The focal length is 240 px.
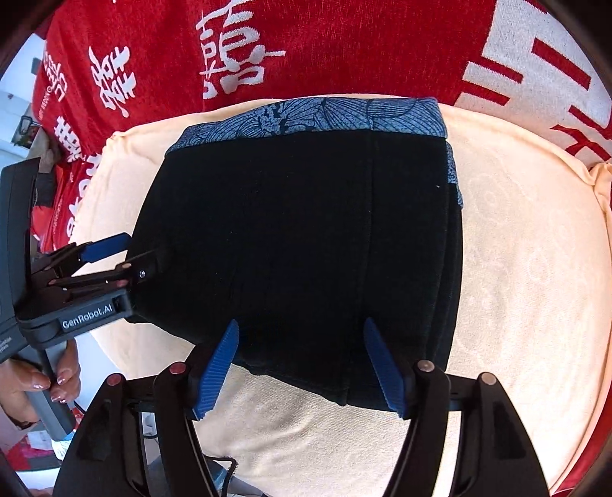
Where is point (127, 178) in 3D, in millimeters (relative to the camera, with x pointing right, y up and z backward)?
(-341, 164, -357)

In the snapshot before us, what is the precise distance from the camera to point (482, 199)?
15.2 centimetres

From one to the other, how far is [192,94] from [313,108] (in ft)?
0.90

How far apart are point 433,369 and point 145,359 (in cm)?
30.1

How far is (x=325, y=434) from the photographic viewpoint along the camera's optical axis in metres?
0.15

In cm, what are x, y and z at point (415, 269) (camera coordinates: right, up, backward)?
(5.5, -0.4, -10.1)

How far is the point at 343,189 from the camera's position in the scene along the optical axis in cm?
12.2

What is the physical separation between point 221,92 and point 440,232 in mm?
283

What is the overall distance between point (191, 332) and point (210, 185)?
106 millimetres

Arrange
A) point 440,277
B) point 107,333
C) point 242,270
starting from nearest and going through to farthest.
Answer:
point 440,277 < point 242,270 < point 107,333

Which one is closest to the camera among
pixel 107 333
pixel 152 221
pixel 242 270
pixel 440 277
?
pixel 440 277

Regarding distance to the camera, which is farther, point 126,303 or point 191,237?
point 191,237

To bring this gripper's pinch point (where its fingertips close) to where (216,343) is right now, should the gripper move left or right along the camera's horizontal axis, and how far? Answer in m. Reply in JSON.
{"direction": "left", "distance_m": 0.034}

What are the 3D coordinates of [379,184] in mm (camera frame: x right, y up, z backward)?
(42, 40, -115)

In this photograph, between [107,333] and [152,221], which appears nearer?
[152,221]

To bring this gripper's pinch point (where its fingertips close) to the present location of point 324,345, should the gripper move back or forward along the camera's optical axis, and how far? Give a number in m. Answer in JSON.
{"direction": "back", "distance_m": 0.022}

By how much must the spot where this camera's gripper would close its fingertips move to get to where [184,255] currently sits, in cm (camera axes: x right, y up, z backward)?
(-8.2, 4.0, -2.5)

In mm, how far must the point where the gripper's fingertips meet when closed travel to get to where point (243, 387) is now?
104

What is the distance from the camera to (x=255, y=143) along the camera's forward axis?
0.519ft

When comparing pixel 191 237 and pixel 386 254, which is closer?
pixel 386 254

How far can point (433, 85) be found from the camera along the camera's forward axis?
15.1 cm

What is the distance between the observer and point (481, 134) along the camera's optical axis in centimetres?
15.8

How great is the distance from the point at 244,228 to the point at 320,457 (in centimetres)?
19.3

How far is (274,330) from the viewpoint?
118mm

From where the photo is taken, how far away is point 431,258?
10.0 cm

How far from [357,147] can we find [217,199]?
0.10m
